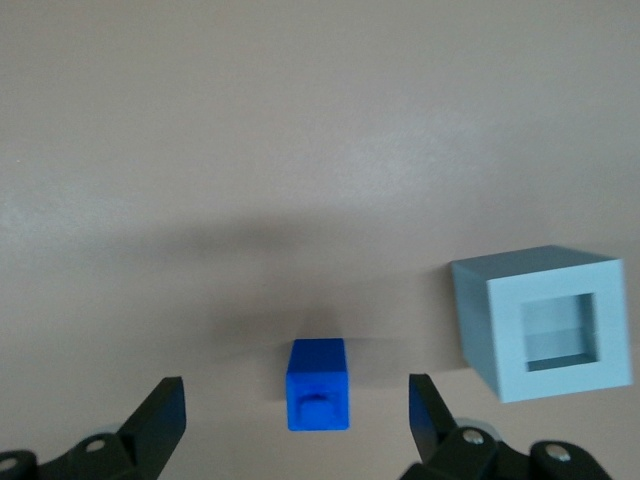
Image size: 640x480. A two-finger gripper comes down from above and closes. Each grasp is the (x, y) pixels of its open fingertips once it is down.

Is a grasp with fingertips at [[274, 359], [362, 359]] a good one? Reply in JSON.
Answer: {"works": true}

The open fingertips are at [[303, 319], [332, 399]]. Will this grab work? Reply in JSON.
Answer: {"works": false, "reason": "finger_hits_object"}

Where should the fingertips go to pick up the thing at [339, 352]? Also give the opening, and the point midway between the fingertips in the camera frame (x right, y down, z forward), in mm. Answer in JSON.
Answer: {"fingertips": [[276, 384], [360, 383]], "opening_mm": 66, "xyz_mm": [-5, 113, 303]}

